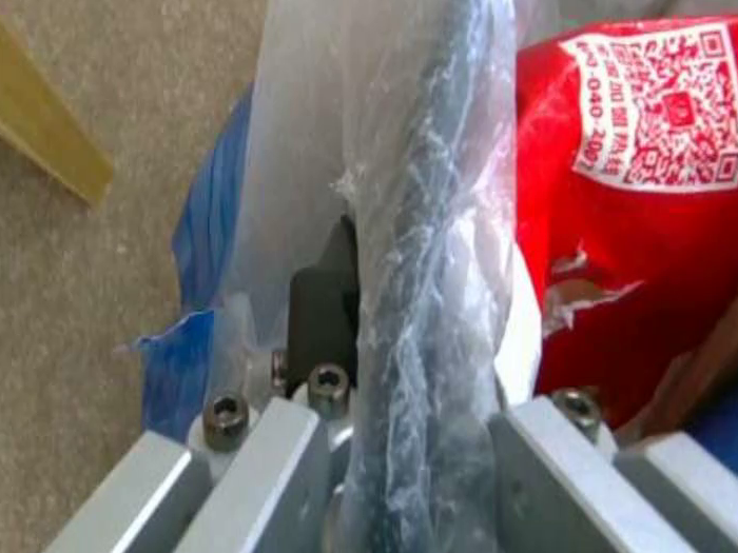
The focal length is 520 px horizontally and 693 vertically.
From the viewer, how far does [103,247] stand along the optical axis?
1.109 feet

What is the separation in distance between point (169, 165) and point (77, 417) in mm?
143

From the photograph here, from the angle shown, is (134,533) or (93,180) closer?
(134,533)

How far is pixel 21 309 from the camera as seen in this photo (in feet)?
1.055

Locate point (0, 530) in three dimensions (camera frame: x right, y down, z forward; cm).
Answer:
(-23.8, 12.4, 30.9)

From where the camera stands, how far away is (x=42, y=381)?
0.322 metres

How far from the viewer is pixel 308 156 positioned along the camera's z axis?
145mm

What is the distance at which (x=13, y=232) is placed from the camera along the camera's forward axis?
324 mm

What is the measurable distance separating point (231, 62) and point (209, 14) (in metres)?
0.032

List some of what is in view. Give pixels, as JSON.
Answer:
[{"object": "red wrapper", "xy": [653, 195]}]

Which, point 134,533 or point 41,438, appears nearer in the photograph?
point 134,533

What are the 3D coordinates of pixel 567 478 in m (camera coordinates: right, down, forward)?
(0.028, 0.022, 0.077)

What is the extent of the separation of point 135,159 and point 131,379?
0.380ft

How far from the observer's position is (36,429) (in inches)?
12.56

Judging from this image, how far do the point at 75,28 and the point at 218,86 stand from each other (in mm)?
106

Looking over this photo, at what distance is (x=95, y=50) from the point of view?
0.346 metres

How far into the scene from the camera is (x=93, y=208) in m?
0.337
